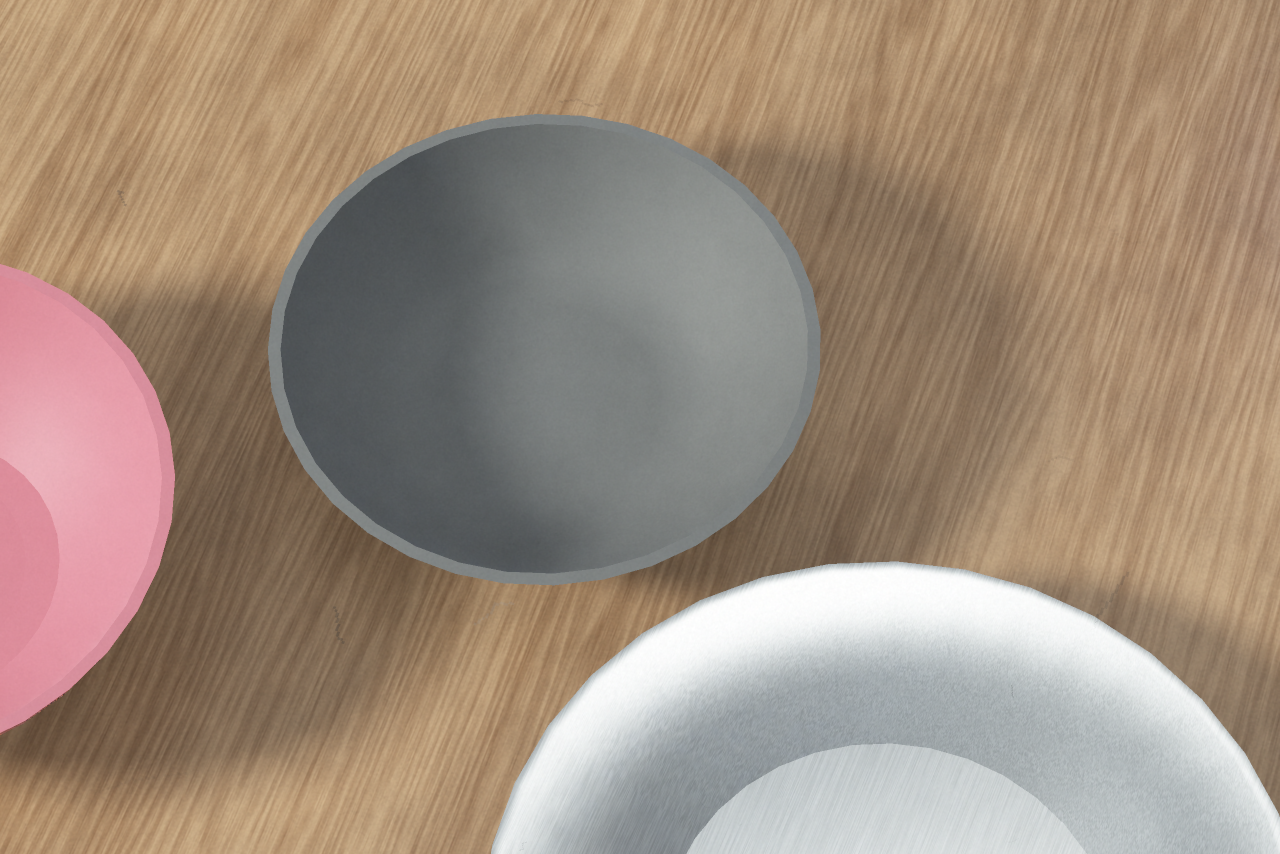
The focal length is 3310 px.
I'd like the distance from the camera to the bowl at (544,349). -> 812 millimetres
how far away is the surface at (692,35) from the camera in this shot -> 866 millimetres
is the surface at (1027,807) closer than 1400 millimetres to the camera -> Yes
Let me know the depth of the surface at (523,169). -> 817 millimetres
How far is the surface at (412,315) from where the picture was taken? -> 813 millimetres
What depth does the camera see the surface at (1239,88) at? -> 858 millimetres
